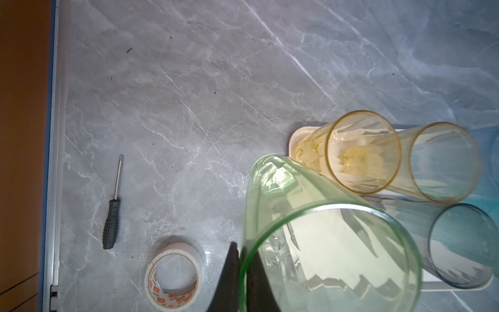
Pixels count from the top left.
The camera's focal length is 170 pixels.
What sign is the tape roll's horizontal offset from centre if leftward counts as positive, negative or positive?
Positive
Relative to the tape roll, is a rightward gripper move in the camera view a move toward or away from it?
Away from
